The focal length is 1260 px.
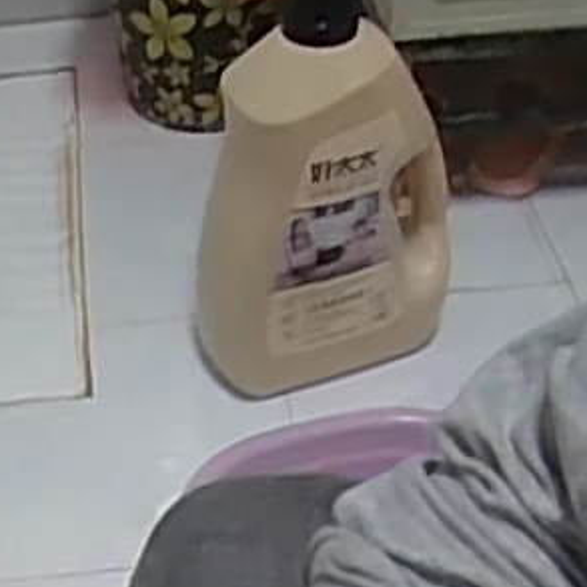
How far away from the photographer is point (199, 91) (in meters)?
1.38

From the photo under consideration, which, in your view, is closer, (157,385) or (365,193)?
(365,193)

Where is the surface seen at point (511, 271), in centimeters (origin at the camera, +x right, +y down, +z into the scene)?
(21.3, -2.0, 126.6)

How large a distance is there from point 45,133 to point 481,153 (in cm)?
52.1

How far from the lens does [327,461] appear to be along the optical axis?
3.165 feet

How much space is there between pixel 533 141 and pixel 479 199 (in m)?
0.09

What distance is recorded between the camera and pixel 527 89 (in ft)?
3.97

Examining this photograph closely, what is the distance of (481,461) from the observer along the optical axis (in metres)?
0.36

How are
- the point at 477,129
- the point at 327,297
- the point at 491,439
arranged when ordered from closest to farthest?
1. the point at 491,439
2. the point at 327,297
3. the point at 477,129

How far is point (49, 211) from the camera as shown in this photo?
1.30 metres

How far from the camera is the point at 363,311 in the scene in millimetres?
1093

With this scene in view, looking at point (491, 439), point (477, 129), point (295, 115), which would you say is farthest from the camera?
point (477, 129)

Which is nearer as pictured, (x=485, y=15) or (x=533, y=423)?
(x=533, y=423)

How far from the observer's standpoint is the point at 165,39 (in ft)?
4.35

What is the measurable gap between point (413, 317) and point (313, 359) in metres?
0.10

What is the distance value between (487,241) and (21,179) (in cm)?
49.7

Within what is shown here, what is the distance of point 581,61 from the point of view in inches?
47.12

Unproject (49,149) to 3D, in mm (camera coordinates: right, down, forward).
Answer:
(-279, -165, 1438)

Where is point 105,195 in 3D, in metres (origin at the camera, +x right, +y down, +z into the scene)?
(-0.200, -0.104, 1.335)

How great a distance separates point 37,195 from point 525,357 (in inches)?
39.51

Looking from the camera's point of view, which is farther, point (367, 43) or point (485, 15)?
point (485, 15)

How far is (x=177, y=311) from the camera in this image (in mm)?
1226

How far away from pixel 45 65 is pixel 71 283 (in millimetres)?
358
